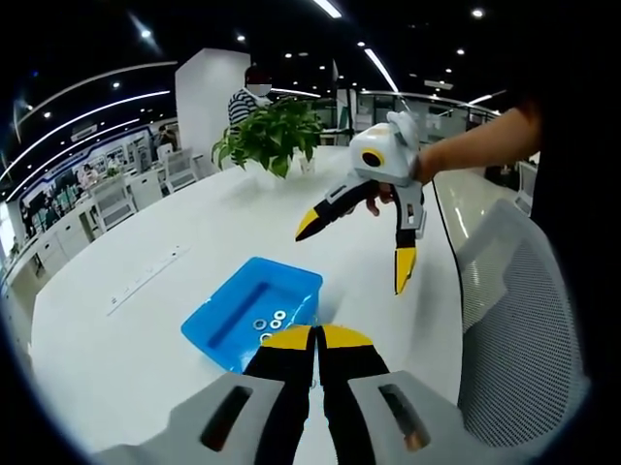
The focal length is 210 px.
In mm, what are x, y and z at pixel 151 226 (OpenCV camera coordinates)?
(-578, -25, 559)

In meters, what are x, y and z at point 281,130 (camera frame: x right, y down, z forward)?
(-0.099, -0.312, 0.561)

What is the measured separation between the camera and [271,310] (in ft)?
0.92

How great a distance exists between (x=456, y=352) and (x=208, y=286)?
16.06 inches

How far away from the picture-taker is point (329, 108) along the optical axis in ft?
16.15

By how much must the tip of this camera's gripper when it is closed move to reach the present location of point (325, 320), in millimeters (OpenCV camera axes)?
(11, 62, 150)

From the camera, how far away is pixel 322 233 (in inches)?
18.19

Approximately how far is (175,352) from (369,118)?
6.50 metres

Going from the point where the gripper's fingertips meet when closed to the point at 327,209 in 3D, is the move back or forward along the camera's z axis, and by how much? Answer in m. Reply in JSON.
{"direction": "forward", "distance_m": 0.150}

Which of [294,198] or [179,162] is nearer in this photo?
[294,198]

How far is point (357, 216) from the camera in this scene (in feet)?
1.73

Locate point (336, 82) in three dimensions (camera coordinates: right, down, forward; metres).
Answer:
(0.203, -1.427, 1.554)

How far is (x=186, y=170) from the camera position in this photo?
2.28m

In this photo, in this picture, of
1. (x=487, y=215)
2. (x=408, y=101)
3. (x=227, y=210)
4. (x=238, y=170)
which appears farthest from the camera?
(x=408, y=101)

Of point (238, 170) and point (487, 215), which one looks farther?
point (238, 170)

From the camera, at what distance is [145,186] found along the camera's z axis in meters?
1.72

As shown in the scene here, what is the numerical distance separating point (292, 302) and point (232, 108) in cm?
154.6

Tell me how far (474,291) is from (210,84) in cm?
355.2

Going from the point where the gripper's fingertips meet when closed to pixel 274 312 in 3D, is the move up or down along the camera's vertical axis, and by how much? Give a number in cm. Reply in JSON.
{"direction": "down", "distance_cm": 5.6}

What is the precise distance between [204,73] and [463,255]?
3.64 meters

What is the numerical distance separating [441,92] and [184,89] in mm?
6094

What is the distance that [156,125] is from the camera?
3.52 metres

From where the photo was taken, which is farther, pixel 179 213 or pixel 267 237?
pixel 179 213

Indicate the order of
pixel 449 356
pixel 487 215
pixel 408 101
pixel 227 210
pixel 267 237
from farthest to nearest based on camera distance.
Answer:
pixel 408 101, pixel 227 210, pixel 267 237, pixel 487 215, pixel 449 356

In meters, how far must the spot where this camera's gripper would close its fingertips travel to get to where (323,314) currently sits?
0.17

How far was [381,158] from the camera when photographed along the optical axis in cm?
20.3

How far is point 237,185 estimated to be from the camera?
844mm
